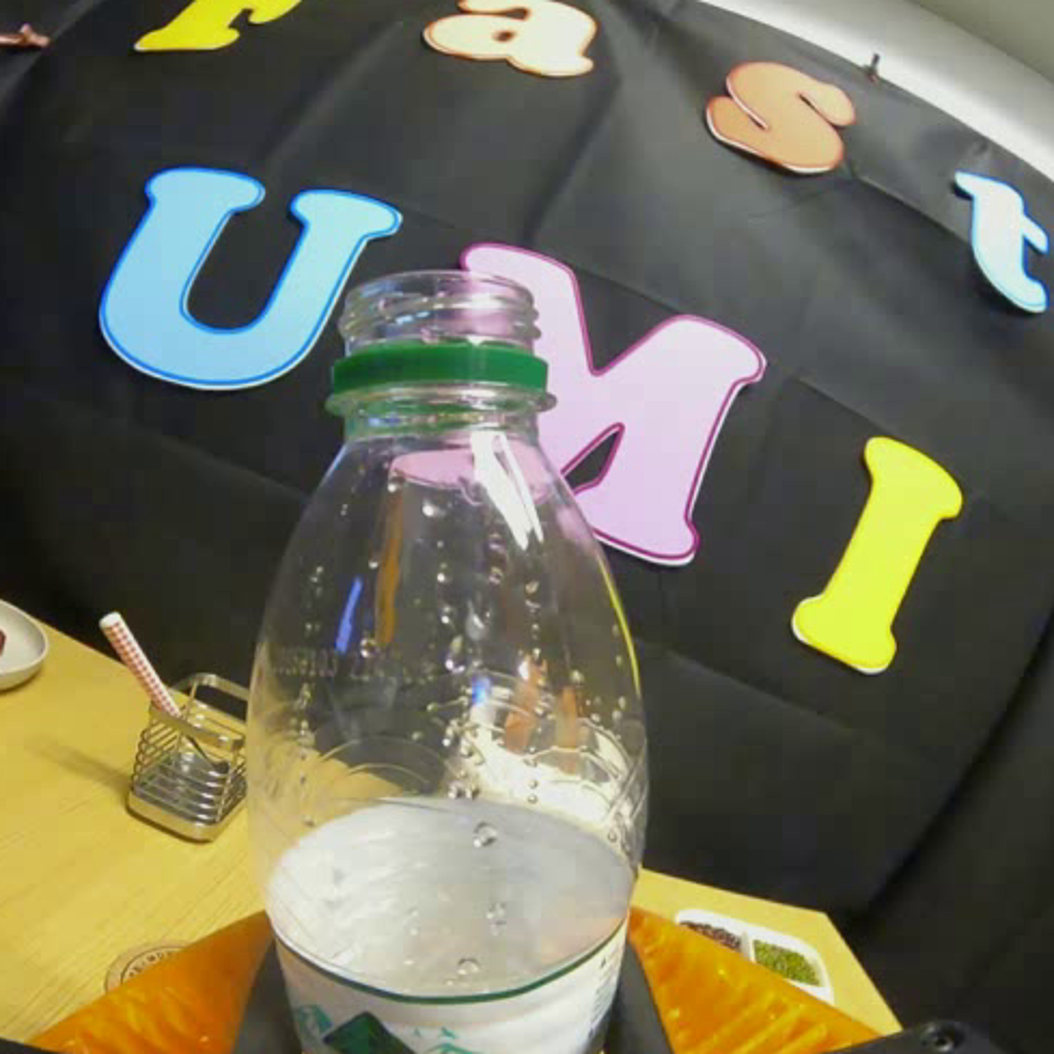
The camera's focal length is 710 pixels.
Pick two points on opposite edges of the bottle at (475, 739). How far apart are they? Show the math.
Actual span ≈ 5.8 cm
Endpoints: (248, 739), (645, 739)
Span in pixels = 645 - 248 = 397 px
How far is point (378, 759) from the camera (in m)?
0.092
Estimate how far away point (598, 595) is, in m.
0.100
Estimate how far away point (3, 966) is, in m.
0.262
